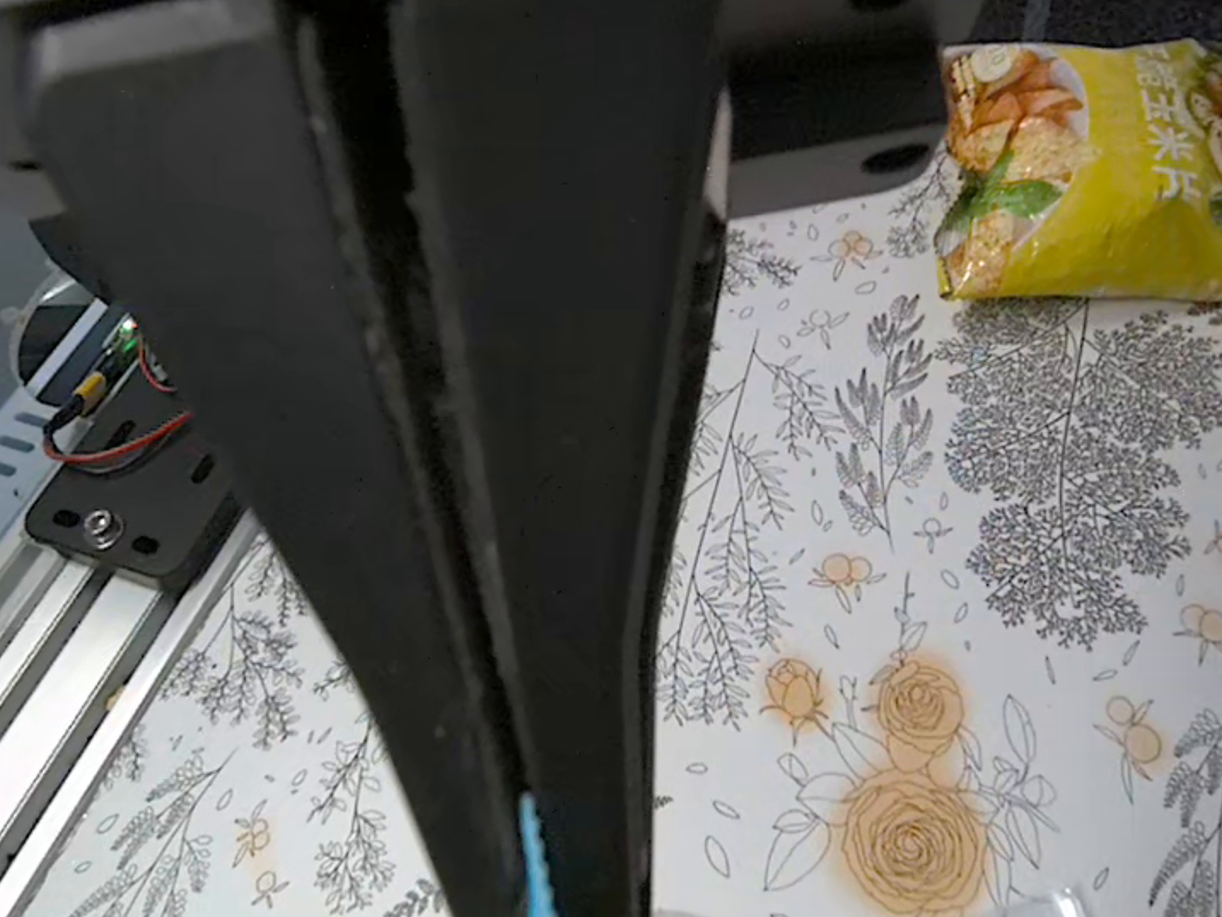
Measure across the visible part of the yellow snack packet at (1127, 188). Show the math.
True size ≈ 9.2 cm
Opposite edges: (1121, 296), (1135, 49)
Apparent size = √((1135 − 1121)² + (296 − 49)²) = 247 px
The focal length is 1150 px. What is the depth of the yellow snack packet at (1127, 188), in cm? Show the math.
Distance from the camera = focal length × true size / apparent size = 1150 × 9.2 / 247 = 42.8 cm
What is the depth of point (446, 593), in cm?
8.2
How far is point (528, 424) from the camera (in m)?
0.08
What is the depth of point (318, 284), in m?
0.07
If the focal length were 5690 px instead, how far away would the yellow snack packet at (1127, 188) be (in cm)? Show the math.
Distance from the camera = focal length × true size / apparent size = 5690 × 9.2 / 247 = 211.9 cm
